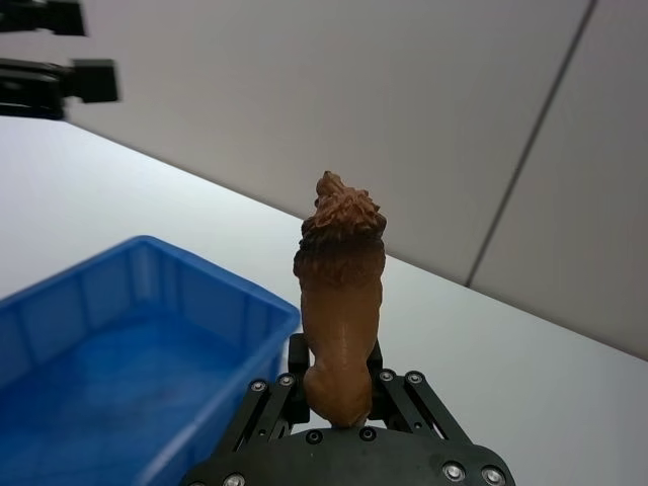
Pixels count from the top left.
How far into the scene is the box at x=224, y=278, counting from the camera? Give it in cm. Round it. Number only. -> 33
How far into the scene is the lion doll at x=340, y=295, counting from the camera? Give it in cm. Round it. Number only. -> 14
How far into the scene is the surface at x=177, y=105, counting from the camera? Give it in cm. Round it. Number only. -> 64
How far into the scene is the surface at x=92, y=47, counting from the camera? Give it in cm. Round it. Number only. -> 67
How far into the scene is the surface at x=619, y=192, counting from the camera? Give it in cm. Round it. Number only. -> 40
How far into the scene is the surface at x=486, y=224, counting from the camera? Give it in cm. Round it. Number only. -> 48
